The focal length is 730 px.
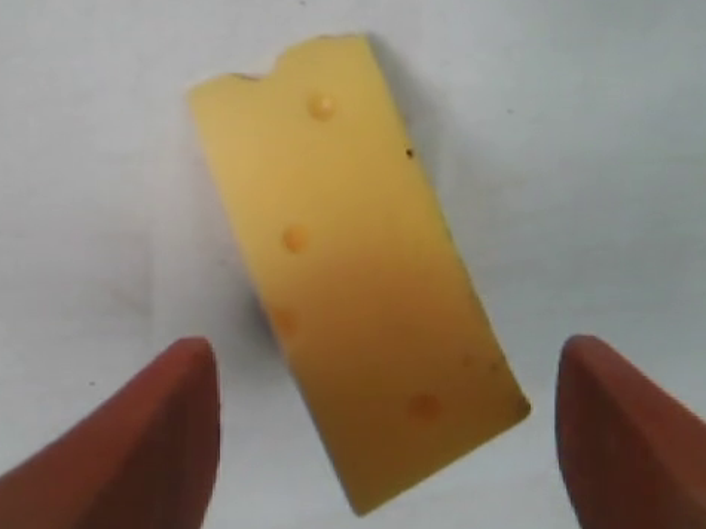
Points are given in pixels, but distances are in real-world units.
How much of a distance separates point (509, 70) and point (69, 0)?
7.8 centimetres

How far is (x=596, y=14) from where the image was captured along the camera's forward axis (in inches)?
5.39

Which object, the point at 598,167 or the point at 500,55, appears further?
the point at 598,167

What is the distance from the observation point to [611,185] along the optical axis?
0.161m

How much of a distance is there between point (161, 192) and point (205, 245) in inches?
0.54

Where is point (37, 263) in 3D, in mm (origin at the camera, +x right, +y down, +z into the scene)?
(-54, 0, 129)

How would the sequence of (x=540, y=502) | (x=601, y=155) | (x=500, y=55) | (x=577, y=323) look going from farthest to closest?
1. (x=540, y=502)
2. (x=577, y=323)
3. (x=601, y=155)
4. (x=500, y=55)

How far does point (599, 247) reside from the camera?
6.70 inches

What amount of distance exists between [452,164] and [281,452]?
76 mm

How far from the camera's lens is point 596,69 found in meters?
0.144

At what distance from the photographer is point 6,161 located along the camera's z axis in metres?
0.118

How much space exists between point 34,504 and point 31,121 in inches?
2.53

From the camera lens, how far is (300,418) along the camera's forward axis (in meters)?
0.167

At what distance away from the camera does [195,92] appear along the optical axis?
0.377 feet

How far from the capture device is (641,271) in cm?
17.9

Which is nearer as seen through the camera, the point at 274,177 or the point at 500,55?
the point at 274,177

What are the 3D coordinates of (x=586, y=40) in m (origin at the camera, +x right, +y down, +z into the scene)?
(0.046, -0.044, 0.139)

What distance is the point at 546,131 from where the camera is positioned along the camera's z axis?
148 millimetres

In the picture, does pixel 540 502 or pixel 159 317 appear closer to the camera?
pixel 159 317

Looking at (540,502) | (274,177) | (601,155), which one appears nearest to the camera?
(274,177)

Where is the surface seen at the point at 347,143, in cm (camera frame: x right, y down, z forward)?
(-0.1, -1.8, 10.9)

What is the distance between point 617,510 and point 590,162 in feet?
0.268

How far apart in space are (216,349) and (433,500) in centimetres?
8.1
